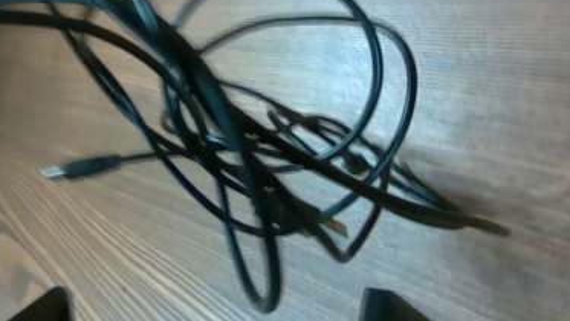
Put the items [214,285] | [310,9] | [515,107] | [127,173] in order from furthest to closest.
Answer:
[127,173] > [214,285] > [310,9] > [515,107]

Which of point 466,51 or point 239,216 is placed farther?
point 239,216

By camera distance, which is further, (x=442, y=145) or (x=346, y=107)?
(x=346, y=107)

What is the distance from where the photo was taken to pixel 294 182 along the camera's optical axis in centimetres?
31.7

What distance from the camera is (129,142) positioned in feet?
1.449

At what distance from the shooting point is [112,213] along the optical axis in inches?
17.42

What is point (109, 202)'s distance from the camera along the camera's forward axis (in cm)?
44.9

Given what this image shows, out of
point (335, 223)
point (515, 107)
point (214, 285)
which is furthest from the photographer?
point (214, 285)

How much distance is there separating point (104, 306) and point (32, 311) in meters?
0.388

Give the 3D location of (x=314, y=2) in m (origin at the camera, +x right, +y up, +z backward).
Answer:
(0.019, 0.105, -0.326)

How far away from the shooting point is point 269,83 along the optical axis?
13.45 inches

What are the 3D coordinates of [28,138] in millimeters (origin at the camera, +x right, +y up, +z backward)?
(-322, 27, -588)

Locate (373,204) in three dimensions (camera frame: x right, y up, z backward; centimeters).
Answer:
(4.7, -2.3, -27.9)

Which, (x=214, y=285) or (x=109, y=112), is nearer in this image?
(x=214, y=285)

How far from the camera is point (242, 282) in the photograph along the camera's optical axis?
318mm

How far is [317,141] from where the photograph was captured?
0.310 metres

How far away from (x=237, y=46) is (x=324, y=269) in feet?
0.574

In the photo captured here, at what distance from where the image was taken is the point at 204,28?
396 mm

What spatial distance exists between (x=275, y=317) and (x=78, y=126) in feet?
1.043

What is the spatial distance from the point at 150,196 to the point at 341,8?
218 mm

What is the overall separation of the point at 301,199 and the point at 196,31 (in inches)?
7.04

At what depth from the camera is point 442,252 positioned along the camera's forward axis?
25.5 cm

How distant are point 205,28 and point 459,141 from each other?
226mm
